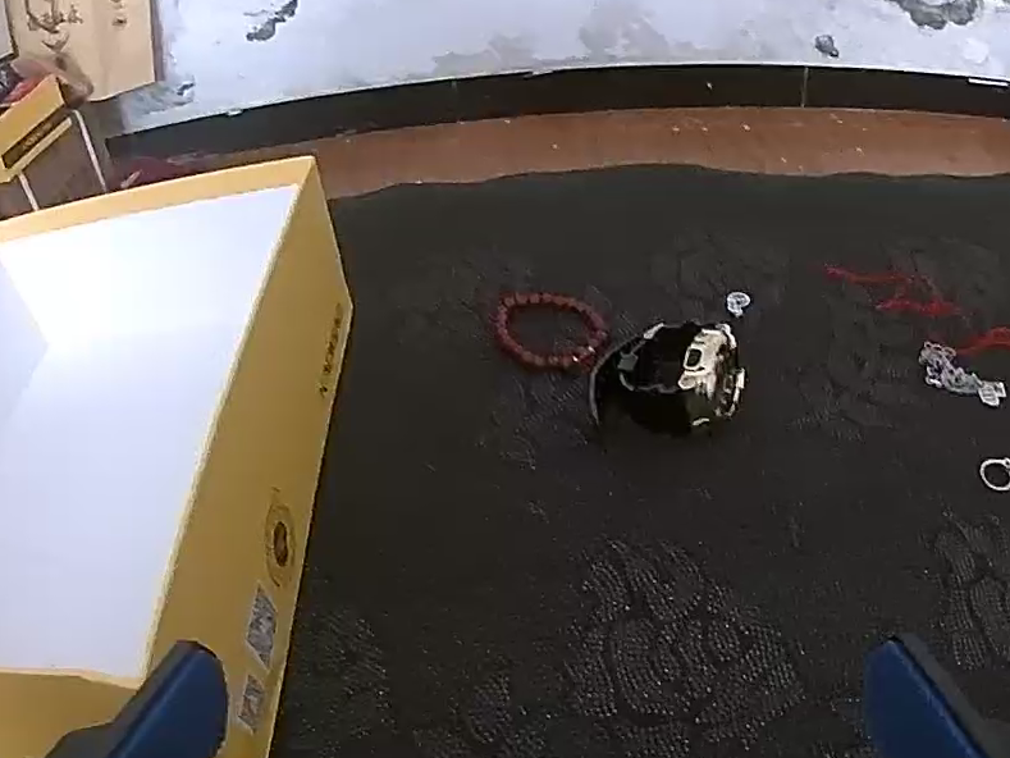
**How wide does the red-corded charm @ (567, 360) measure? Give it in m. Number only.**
0.067

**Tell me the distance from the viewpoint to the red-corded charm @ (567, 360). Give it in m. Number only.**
0.425

